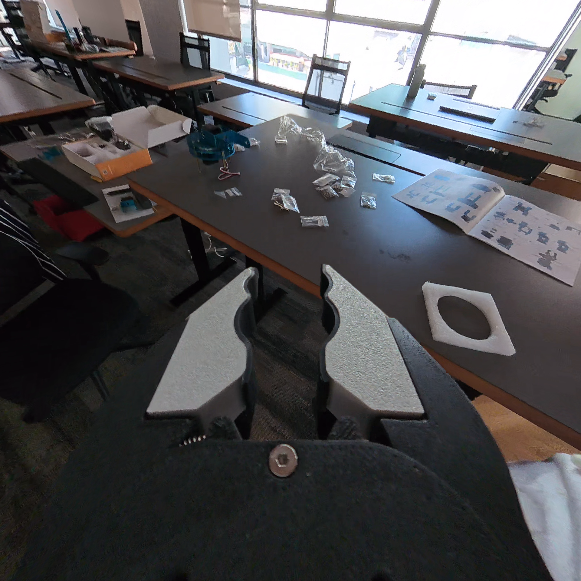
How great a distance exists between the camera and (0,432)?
1.14 metres

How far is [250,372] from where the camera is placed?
0.241 ft

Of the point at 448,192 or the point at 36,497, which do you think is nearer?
the point at 448,192

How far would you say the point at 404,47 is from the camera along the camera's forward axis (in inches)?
112.02

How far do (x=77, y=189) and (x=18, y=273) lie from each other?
0.46m

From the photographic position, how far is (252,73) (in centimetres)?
404.5

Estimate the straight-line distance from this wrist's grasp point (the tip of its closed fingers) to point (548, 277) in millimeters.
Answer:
623

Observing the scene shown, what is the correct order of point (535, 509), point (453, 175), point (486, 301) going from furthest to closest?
point (453, 175) > point (486, 301) > point (535, 509)

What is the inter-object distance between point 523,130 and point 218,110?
2213 mm

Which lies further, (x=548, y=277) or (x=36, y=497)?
(x=36, y=497)

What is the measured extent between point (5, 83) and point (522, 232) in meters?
3.53

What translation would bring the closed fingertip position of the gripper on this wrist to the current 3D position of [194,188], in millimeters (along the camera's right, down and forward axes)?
(-244, -244, 467)

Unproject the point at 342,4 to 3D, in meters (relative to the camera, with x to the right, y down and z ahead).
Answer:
(0.621, -3.415, 2.916)

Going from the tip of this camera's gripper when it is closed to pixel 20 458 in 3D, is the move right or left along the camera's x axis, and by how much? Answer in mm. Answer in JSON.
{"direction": "left", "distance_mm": 1205}

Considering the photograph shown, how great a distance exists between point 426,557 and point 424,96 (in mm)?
2341

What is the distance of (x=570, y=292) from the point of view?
1.542 ft

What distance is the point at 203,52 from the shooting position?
271.3 centimetres

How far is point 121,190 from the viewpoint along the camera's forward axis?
1.20 meters

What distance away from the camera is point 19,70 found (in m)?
2.23

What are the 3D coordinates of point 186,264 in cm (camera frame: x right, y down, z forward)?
(-79.9, -19.6, 186.9)

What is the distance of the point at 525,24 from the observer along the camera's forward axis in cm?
230.4

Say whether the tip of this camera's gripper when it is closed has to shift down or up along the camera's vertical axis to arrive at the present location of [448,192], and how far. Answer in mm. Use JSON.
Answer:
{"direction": "up", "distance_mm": 256}

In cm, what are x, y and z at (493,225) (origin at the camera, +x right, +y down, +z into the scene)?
(49.4, -15.9, 59.5)

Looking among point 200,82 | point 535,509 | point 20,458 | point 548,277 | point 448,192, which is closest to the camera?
point 535,509

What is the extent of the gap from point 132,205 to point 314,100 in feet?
8.11

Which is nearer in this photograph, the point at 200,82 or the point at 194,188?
the point at 194,188

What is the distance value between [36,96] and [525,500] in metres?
3.15
